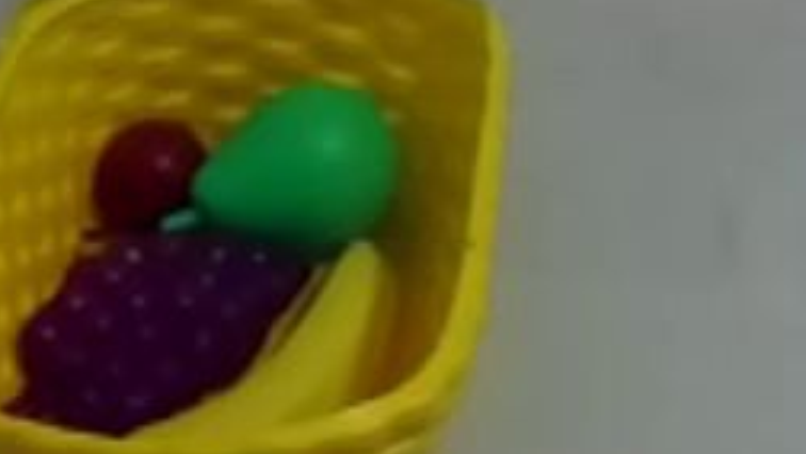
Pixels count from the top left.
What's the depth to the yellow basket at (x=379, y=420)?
0.348 m
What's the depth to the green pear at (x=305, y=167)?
0.455 m
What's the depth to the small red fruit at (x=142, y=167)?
0.477 m
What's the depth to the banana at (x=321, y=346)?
0.420 m
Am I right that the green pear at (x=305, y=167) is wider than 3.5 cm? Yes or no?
yes
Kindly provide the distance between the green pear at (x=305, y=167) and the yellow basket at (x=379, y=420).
0.141 m
